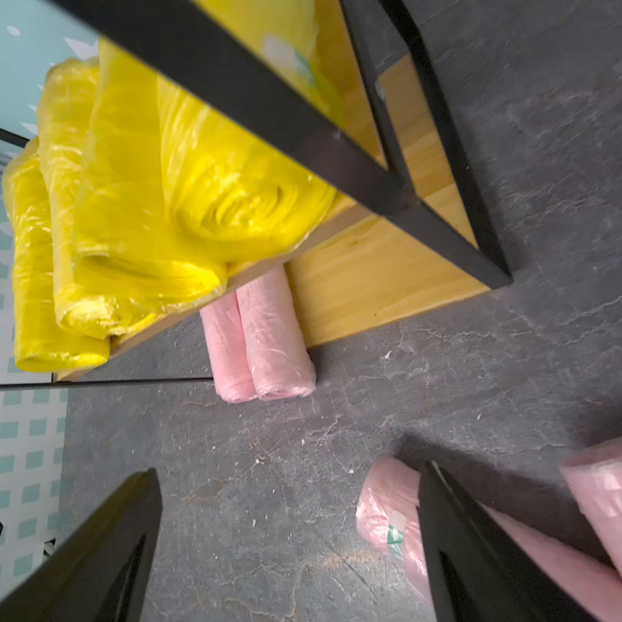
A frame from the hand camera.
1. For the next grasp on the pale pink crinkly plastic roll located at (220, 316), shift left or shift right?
left
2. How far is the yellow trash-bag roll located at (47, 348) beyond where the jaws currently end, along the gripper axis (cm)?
about 9.1 centimetres
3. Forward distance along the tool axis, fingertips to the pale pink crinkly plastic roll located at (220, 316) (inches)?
about 9.1 inches
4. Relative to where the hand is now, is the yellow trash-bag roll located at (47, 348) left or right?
left
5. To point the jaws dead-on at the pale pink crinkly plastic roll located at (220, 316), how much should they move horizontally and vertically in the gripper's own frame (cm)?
left: 6.3 centimetres, then down: 7.4 centimetres
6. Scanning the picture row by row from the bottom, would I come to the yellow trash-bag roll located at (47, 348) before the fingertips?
no
